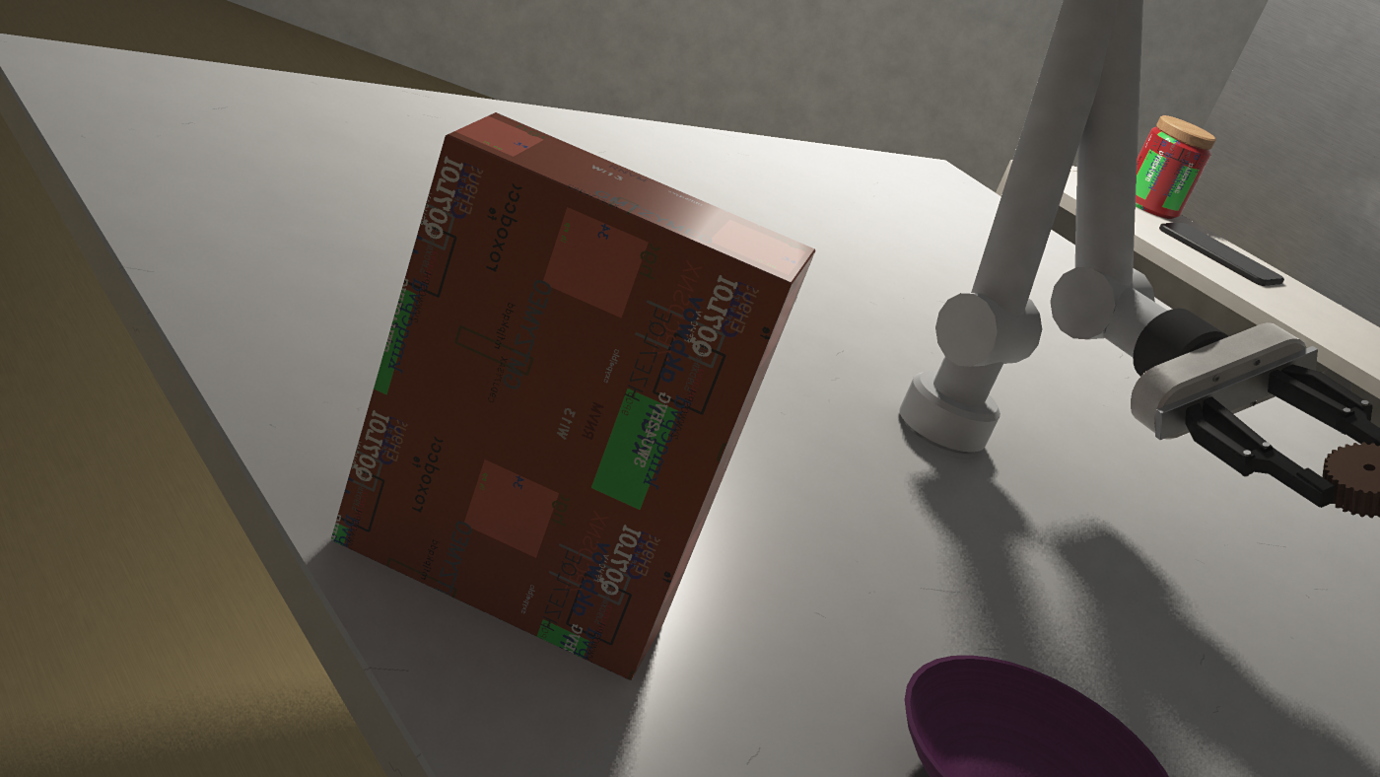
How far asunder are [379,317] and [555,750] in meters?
0.410

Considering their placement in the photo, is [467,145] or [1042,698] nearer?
[467,145]

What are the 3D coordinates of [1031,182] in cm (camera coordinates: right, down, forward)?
(24.2, -14.6, 106.1)

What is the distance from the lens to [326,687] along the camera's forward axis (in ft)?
5.668

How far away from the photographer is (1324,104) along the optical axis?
2180mm

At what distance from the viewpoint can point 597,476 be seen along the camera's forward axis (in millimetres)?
708

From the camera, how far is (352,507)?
2.463ft

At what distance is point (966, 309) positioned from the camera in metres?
1.095

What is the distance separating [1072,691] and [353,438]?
1.395ft

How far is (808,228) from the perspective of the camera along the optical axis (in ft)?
4.892

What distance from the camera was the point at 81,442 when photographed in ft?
6.511

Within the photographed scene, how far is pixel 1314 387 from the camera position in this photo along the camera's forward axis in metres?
1.009

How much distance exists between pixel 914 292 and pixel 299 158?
1.909 feet

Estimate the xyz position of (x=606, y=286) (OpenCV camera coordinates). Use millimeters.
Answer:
(-38, -46, 674)

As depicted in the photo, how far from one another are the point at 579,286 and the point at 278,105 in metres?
0.711

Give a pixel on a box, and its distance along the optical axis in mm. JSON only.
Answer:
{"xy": [563, 388], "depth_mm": 697}

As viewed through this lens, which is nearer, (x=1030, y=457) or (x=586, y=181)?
(x=586, y=181)

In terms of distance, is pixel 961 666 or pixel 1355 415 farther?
pixel 1355 415
